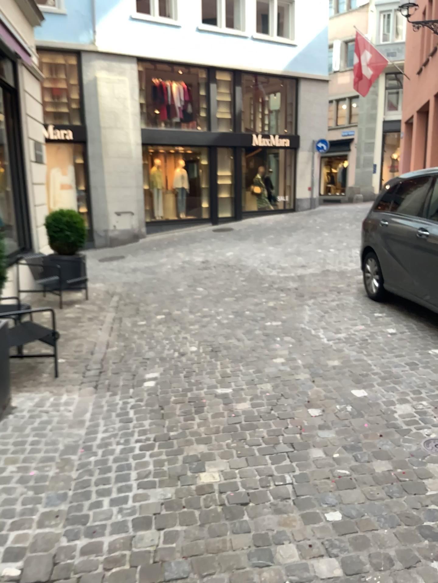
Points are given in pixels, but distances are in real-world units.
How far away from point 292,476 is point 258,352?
1.94m

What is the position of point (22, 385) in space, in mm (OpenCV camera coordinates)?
(-1560, 799, 3943)

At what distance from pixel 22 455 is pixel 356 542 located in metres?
1.89

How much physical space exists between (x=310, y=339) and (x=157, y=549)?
286 centimetres

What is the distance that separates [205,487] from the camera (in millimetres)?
2420

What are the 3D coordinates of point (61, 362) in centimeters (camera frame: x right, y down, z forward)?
(-142, 70, 449)

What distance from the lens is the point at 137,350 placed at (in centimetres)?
466

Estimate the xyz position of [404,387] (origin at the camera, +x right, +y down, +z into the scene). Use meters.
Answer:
(1.29, 0.71, 3.41)

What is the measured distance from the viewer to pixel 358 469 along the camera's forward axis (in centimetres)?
247

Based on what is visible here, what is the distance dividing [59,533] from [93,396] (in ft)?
5.05

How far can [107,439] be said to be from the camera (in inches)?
117

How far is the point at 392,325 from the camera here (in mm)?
4812

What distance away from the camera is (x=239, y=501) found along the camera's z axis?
90.3 inches

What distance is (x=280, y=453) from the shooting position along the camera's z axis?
2.68m

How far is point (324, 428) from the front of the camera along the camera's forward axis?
2924mm

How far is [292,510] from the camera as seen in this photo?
7.23 ft

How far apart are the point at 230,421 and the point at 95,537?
117 centimetres
